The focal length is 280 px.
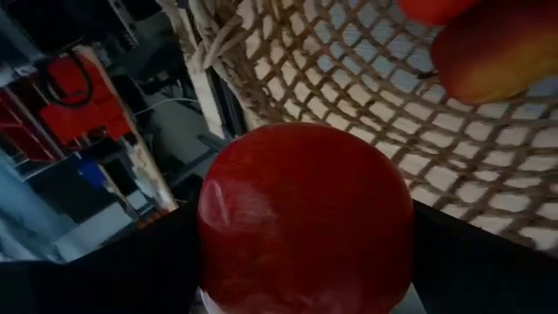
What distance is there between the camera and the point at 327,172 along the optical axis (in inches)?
3.12

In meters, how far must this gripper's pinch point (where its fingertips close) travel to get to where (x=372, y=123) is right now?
0.178

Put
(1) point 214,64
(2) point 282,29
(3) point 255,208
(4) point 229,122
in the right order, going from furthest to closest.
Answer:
(4) point 229,122 → (2) point 282,29 → (1) point 214,64 → (3) point 255,208

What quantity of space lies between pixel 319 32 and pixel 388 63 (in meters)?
0.075

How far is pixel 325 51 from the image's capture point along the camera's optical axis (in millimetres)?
277

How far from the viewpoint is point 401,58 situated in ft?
0.918

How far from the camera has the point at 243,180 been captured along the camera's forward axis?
8.0 cm

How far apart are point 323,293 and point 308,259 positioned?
11 millimetres

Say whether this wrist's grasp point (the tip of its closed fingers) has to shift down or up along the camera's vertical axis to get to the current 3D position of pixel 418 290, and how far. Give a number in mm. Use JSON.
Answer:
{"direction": "down", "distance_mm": 22}

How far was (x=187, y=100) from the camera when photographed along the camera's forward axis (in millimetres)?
2883

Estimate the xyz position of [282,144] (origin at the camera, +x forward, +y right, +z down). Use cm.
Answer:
(8.3, 0.0, -0.5)

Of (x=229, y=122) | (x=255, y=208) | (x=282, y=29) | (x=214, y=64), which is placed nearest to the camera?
(x=255, y=208)

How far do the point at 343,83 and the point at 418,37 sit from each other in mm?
85

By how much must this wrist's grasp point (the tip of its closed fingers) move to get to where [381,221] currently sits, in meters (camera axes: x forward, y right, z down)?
(-0.030, 0.018, -0.002)

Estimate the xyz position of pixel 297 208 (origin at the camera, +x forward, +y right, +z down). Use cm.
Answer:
(7.7, 0.4, 1.3)

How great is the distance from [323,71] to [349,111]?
0.151 ft

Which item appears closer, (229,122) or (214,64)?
(214,64)

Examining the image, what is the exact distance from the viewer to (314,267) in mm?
76

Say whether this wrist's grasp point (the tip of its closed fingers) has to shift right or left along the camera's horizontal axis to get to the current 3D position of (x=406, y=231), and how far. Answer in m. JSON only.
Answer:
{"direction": "right", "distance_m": 0.027}

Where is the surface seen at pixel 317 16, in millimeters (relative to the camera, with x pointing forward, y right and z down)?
(274, 36, -140)

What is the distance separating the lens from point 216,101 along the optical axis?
0.640 meters

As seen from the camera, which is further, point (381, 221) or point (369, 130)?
point (369, 130)

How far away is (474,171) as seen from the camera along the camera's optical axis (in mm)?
213

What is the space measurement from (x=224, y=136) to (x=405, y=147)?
0.522m

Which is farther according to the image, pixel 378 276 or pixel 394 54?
pixel 394 54

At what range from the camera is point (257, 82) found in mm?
232

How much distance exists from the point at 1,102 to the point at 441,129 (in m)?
4.110
